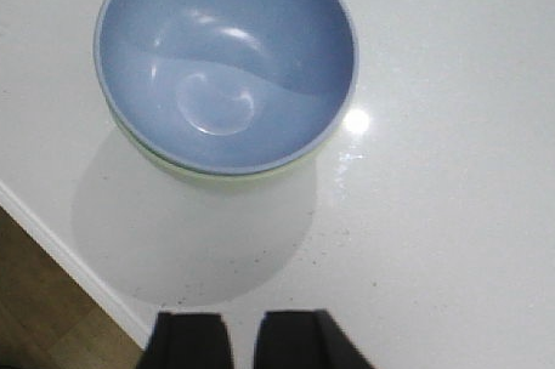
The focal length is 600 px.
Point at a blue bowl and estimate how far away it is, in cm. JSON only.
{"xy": [225, 50], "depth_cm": 37.3}
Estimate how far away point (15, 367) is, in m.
1.10
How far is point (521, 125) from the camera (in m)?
0.39
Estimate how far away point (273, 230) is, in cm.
35.3
